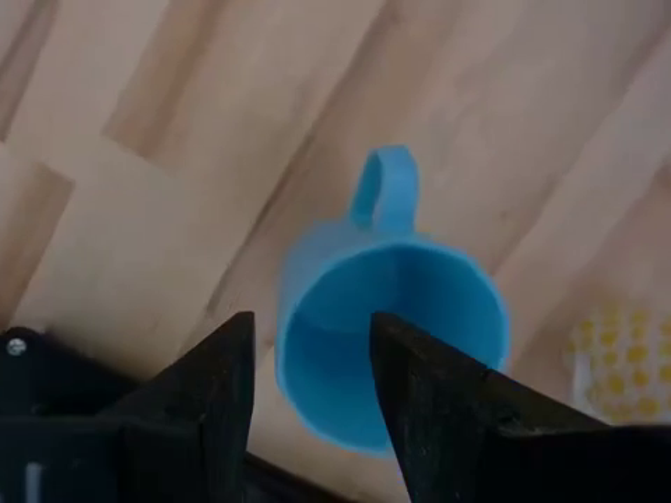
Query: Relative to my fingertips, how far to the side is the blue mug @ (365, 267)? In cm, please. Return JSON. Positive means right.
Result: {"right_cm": 3.8}
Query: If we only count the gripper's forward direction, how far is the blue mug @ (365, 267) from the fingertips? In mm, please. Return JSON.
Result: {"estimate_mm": 136}
